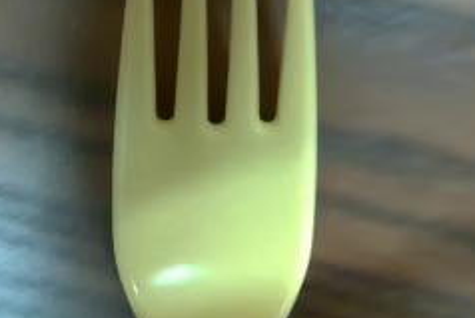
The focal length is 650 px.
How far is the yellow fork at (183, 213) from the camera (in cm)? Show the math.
True size ≈ 2.5 cm
Opposite edges: (114, 213), (312, 213)
Size in the image = 312 - 114 = 198 px
Depth = focal length · true size / size in the image = 650 · 2.5 / 198 = 8.2 cm
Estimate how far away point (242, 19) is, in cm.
7.7
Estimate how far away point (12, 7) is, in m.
0.080
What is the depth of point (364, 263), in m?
0.091
